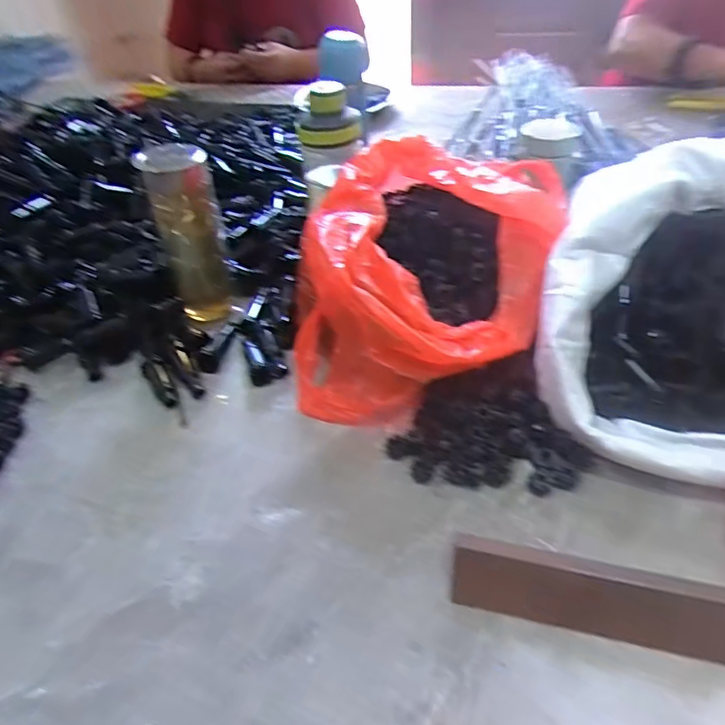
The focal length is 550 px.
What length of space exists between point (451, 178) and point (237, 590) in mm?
428

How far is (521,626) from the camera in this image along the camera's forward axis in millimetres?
350

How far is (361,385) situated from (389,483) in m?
0.09

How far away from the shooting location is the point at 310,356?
0.50m

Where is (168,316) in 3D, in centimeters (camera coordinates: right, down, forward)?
(-20.9, -4.9, 59.9)

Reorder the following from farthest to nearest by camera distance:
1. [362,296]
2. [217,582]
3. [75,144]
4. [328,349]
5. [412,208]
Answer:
[75,144]
[412,208]
[328,349]
[362,296]
[217,582]

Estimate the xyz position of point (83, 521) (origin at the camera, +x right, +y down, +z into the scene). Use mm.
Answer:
(-222, 126, 440)

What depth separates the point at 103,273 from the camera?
58.7cm

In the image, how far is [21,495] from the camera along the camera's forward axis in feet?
1.48

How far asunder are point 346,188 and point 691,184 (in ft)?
0.95

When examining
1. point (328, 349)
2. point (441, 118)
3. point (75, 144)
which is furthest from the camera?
point (441, 118)

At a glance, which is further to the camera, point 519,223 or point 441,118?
point 441,118

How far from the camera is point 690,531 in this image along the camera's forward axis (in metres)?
0.39

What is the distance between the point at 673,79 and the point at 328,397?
0.89 m

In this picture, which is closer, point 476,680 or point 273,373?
point 476,680

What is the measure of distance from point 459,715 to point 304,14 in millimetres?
1579

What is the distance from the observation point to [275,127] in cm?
97.8

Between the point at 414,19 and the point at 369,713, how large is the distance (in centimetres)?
200.2

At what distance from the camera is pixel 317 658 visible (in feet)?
1.14

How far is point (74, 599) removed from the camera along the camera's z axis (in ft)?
1.28

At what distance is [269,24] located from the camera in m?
1.41

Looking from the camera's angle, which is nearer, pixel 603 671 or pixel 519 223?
pixel 603 671

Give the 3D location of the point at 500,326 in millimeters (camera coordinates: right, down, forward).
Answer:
(126, -33, 504)
